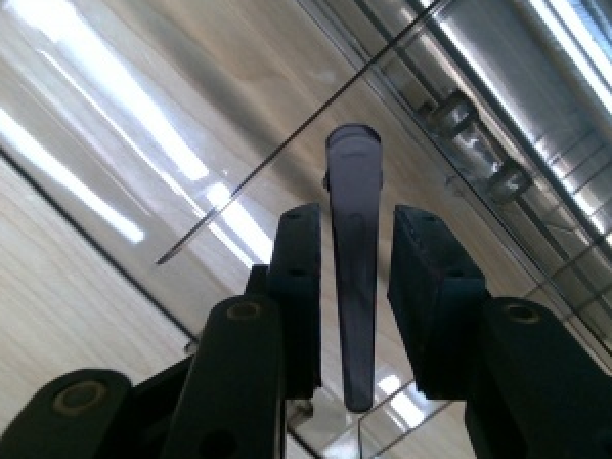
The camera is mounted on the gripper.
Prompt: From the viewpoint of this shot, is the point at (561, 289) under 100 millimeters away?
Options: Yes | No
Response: No

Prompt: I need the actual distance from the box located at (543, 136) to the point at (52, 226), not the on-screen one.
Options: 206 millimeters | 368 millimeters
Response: 206 millimeters

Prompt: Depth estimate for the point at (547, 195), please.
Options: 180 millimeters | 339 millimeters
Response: 180 millimeters

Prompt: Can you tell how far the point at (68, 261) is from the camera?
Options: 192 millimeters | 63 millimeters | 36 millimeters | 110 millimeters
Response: 192 millimeters

